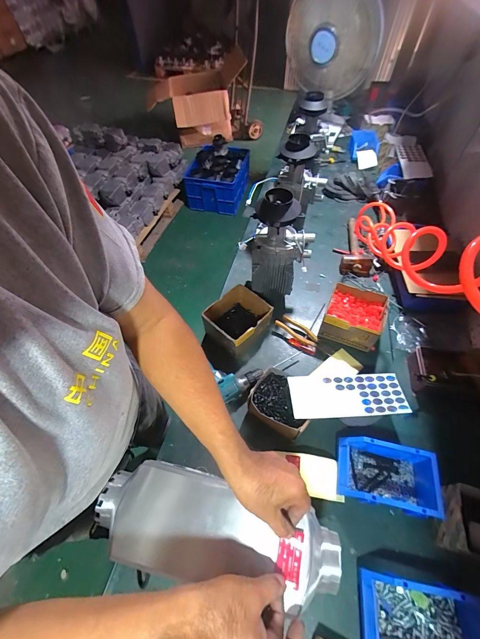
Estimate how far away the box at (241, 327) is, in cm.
78.6
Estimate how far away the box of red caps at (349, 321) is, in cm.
79.4
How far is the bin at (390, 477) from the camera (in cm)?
57.9
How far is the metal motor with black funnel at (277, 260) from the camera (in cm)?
77.2
